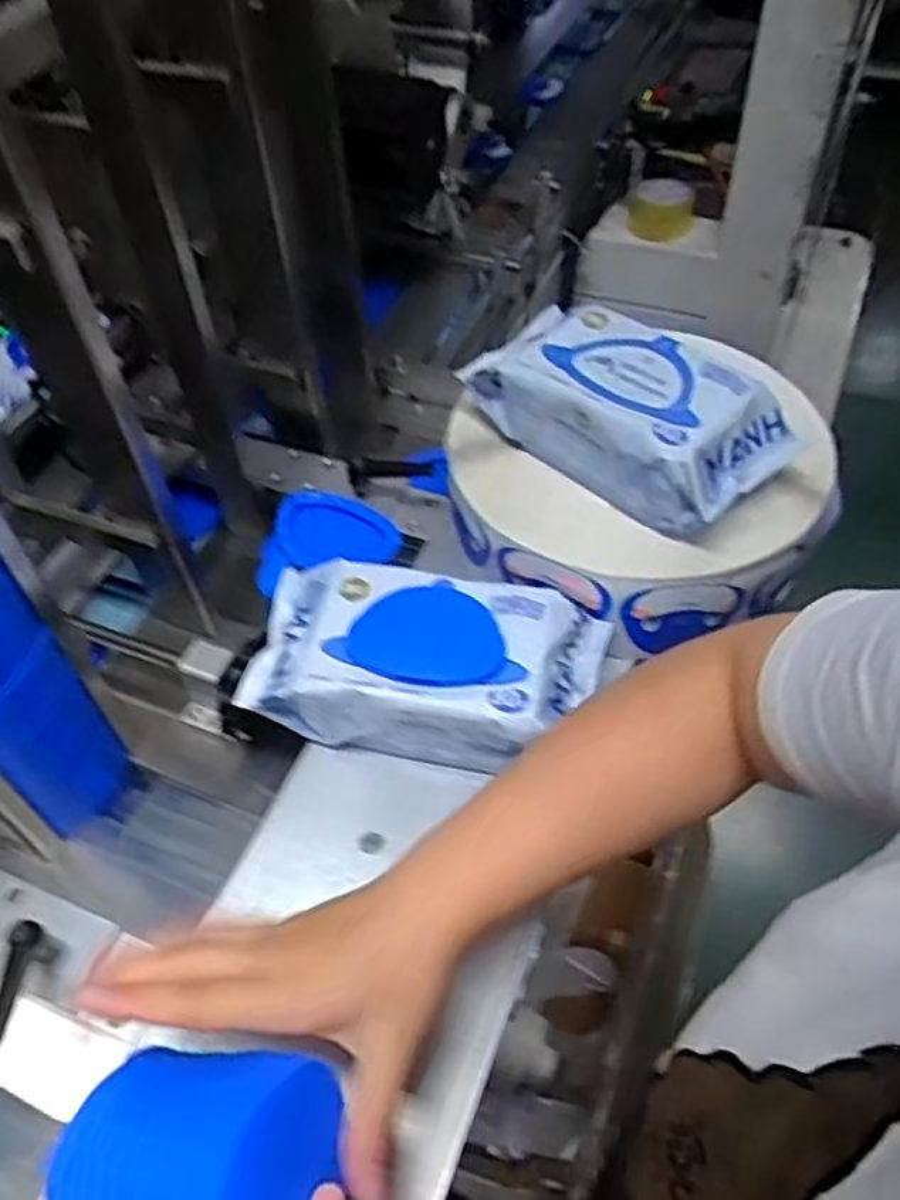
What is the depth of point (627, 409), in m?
0.593
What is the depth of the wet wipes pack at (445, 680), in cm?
58.2
